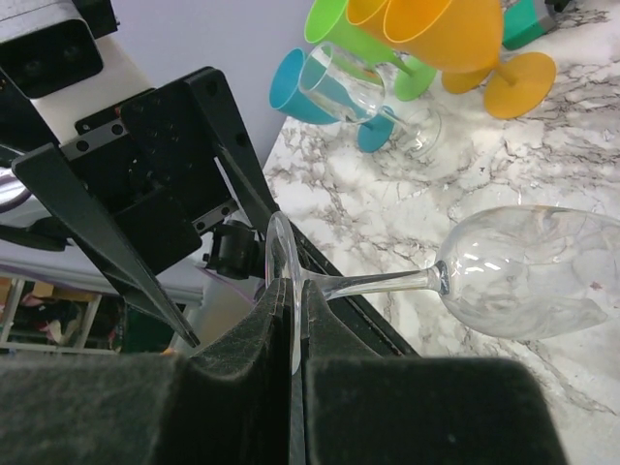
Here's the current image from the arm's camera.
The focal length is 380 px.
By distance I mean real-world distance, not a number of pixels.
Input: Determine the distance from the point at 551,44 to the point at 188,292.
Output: 86.4 cm
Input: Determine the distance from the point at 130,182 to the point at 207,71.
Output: 7.6 cm
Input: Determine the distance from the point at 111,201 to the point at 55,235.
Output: 37.4 cm
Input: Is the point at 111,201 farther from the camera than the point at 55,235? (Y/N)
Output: N
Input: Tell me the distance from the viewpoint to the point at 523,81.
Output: 39.9 cm
